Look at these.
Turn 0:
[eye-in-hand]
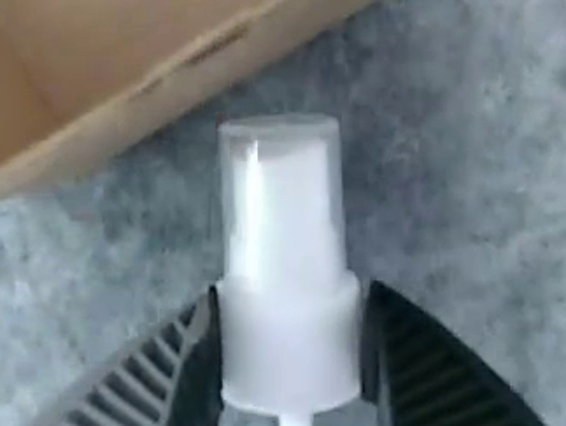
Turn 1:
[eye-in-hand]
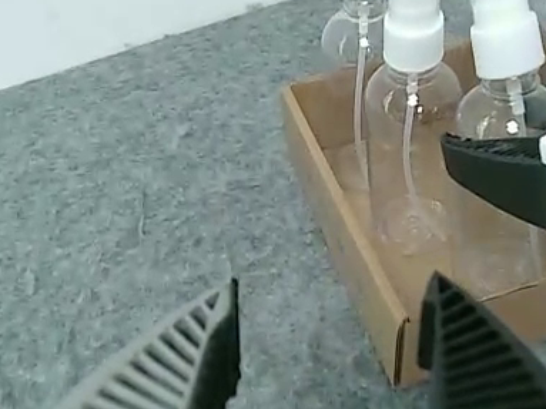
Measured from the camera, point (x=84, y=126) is 41.9cm away.
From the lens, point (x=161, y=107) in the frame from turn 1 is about 42.1cm away.
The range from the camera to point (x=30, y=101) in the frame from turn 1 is 44.3cm.
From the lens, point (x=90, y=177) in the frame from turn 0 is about 14.8cm away.
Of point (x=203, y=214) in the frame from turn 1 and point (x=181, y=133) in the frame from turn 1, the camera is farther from point (x=181, y=133) in the frame from turn 1.
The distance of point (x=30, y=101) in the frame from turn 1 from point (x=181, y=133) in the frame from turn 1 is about 11.8cm.
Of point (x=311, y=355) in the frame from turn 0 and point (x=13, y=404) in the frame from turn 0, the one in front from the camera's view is point (x=311, y=355) in the frame from turn 0.
